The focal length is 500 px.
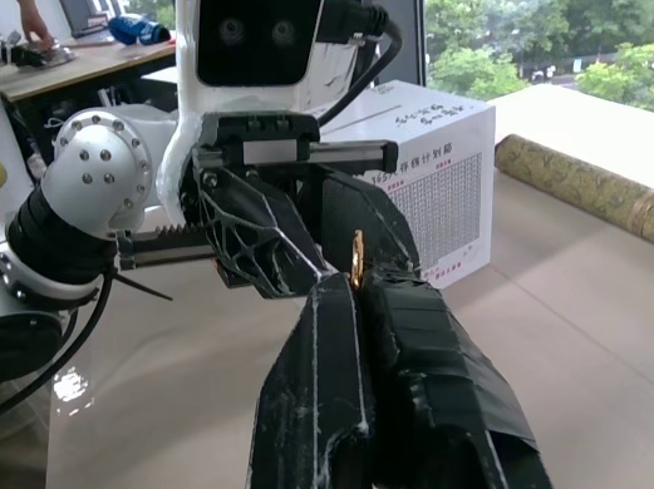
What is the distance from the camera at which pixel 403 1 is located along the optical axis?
0.846 metres

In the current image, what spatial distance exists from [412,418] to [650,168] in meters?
0.576

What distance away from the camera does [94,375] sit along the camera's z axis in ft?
1.290

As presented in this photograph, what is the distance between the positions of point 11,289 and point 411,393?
273 mm

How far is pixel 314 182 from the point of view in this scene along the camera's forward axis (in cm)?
17.0

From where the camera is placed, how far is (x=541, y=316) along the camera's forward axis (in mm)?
381

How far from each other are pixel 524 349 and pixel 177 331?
0.906 feet

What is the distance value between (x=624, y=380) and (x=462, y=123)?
0.205m

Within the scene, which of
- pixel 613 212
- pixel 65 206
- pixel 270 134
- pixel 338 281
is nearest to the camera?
pixel 338 281

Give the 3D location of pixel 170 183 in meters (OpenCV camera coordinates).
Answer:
(-0.059, -0.023, 0.182)

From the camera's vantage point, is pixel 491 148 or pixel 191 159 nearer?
pixel 191 159

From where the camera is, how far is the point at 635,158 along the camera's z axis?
1.803 ft

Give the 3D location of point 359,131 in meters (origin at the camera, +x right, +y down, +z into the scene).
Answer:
(0.024, -0.087, 0.382)

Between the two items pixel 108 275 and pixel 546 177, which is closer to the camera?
pixel 108 275

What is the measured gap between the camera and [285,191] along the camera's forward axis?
0.557 feet

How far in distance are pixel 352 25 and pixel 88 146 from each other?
14.1cm

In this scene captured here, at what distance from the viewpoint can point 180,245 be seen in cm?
16.4

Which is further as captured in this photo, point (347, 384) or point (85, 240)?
point (85, 240)

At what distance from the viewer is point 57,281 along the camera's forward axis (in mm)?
268

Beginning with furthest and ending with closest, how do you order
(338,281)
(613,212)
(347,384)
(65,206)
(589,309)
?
(613,212)
(589,309)
(65,206)
(338,281)
(347,384)

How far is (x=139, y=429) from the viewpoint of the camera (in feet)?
1.111

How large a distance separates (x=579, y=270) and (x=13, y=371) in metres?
0.422

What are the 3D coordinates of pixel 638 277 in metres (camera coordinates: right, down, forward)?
(0.247, 0.026, 0.401)
